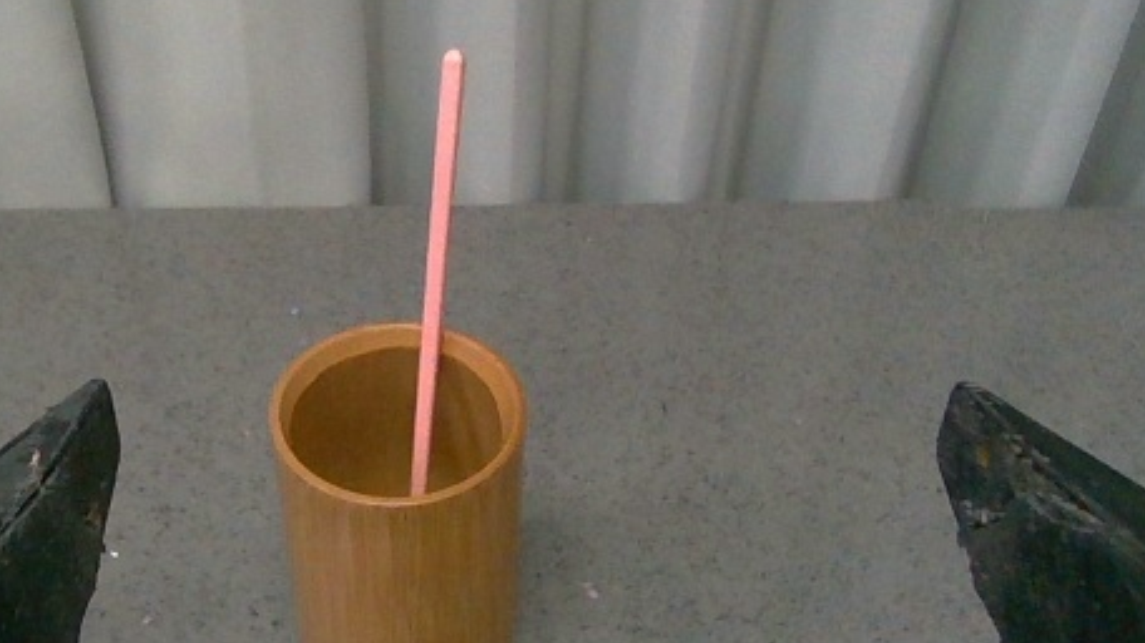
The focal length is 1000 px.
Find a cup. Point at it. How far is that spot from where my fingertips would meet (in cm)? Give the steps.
Where the fingertips would meet: pixel (506, 408), depth ~ 10.0 cm
Cup: pixel (403, 578), depth ~ 29.7 cm
Forward = object depth - fingertip depth = 29.7 - 10.0 = 19.7 cm
Right of the fingertips ~ -1.5 cm
Down from the fingertips ~ 9.5 cm
Distance = sqrt(forward**2 + right**2 + down**2) = sqrt(19.7**2 + (-1.5)**2 + 9.5**2) = 21.9 cm
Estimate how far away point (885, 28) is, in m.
0.617
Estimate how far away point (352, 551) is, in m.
0.294
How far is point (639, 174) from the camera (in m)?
0.678
